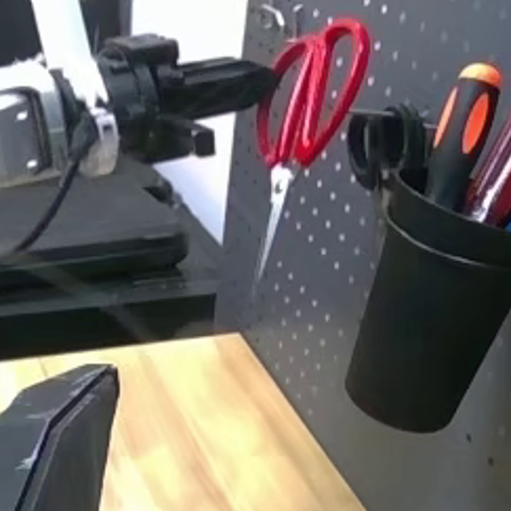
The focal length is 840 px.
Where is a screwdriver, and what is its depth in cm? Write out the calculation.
Position in the image: (472, 108)
Opposite edges: (438, 126), (486, 142)
Span in the image = sqrt((486 - 438)^2 + (142 - 126)^2) = 51 px
Actual span: about 2.5 cm
Depth = focal length * actual span / span in the image = 840 * 2.5 / 51 = 41.2 cm
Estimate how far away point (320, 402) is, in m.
0.726
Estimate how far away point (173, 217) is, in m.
1.234
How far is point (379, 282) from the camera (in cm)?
41.0
